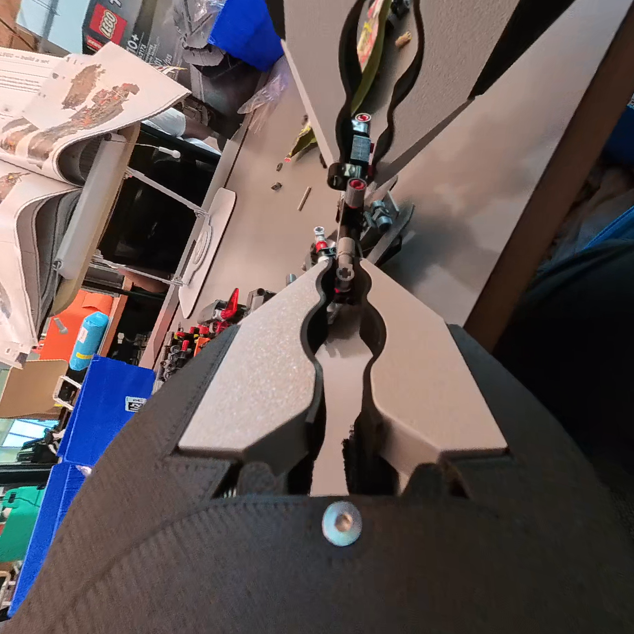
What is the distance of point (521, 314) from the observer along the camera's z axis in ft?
0.966

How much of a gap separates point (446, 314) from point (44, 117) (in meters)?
0.640

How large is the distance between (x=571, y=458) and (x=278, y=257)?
11.38 inches

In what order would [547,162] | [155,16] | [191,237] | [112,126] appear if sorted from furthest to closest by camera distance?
[191,237] → [155,16] → [112,126] → [547,162]

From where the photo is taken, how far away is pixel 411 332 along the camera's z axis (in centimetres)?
9.0

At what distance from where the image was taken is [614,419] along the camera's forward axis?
209 mm

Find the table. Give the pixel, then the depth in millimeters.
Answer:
[483, 158], 147 millimeters

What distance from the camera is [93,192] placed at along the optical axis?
0.468m

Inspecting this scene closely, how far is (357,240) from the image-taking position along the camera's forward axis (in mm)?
138

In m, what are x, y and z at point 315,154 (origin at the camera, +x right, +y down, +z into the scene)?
(0.000, -0.161, 0.312)

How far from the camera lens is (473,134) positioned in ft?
0.512

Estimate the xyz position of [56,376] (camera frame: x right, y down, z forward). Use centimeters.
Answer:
(-145.0, 31.7, 202.8)

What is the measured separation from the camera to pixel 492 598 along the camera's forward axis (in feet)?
0.140

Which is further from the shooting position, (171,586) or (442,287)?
(442,287)

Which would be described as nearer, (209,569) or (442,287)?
(209,569)

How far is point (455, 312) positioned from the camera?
0.469ft

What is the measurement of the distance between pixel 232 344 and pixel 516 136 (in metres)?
0.151
